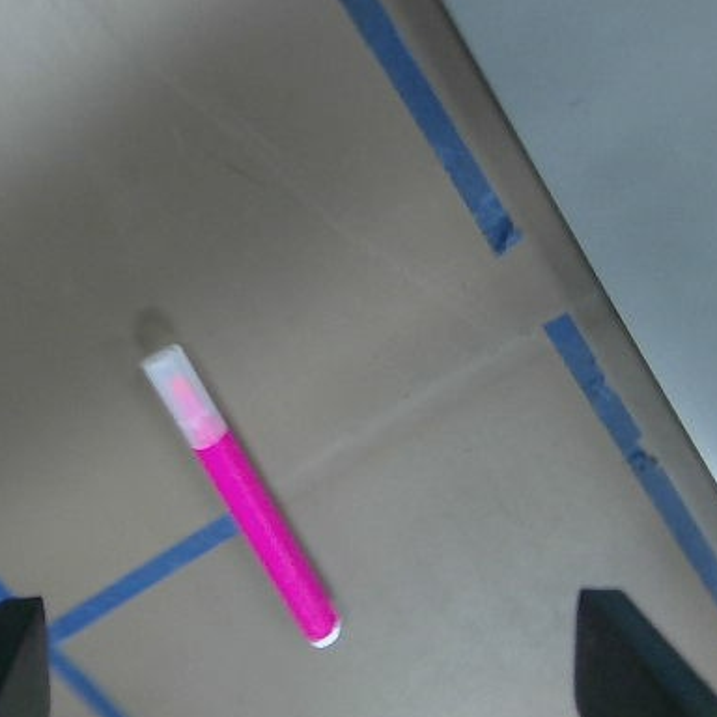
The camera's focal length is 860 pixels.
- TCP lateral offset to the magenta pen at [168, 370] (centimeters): left by 4.0
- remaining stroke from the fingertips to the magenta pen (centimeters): 17.8
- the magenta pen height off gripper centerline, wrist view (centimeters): up by 1.1
